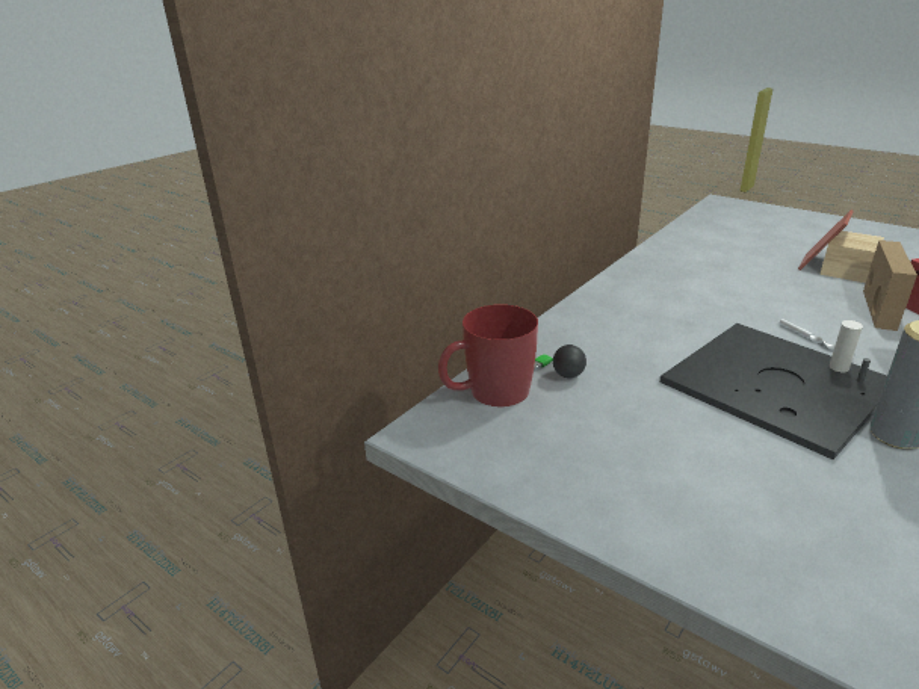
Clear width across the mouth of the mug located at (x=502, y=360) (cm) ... 9
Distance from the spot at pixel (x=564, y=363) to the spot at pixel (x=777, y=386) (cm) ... 26
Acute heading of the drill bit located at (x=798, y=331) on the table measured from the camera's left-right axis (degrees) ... 64
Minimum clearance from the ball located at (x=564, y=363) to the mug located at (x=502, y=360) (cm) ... 3
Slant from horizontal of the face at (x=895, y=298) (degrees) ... 90
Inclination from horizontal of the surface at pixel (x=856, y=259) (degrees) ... 90
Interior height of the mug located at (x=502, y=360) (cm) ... 9
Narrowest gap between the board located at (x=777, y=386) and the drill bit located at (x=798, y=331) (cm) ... 2
